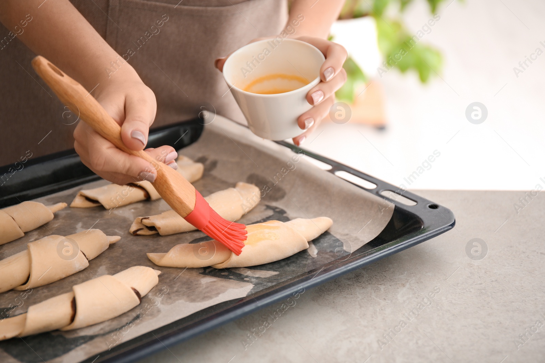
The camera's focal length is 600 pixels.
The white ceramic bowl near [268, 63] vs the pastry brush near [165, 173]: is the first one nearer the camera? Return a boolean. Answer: false
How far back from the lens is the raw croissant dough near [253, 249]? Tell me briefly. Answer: Looks like 453 millimeters.
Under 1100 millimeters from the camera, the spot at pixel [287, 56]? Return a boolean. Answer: true
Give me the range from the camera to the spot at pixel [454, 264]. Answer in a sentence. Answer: The depth is 449 millimeters.
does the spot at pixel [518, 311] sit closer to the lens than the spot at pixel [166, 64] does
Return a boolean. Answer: true
